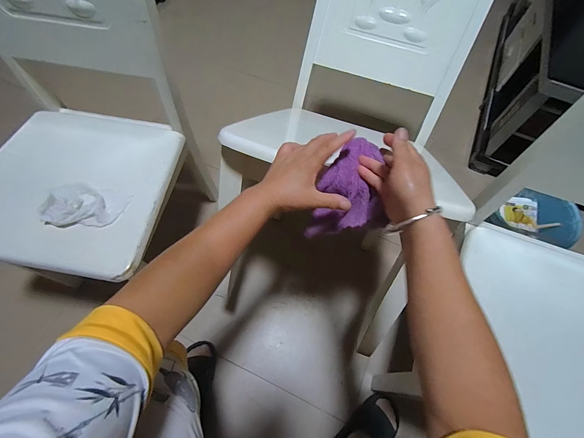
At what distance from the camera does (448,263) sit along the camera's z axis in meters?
0.298

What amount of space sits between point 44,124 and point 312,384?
39.49 inches

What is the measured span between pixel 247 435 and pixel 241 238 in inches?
27.41

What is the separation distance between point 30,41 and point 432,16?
90.3 cm

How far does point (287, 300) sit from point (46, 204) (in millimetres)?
677

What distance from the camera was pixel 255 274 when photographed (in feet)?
3.119

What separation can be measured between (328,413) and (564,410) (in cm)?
55.7

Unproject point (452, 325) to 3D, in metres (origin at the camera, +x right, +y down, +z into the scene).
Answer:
(0.159, 0.105, 0.275)

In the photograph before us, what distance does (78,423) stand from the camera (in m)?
0.203

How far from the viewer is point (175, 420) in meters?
0.375

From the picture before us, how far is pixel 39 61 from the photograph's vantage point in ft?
2.157

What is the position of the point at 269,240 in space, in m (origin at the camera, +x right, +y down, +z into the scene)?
(-0.082, 0.077, 1.004)

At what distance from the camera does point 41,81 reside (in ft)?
2.269

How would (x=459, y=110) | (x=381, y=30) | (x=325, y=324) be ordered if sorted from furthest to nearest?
1. (x=459, y=110)
2. (x=325, y=324)
3. (x=381, y=30)

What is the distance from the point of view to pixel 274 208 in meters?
0.371

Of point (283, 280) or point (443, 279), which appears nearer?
point (443, 279)

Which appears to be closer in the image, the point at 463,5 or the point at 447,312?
the point at 447,312

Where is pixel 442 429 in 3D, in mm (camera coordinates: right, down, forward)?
(148, 206, 272)

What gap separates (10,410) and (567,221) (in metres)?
1.188

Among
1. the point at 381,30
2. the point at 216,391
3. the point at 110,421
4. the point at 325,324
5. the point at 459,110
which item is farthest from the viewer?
the point at 459,110

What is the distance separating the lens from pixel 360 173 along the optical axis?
0.409m

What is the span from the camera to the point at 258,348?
85.7cm

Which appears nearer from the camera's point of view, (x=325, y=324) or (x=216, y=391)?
(x=216, y=391)
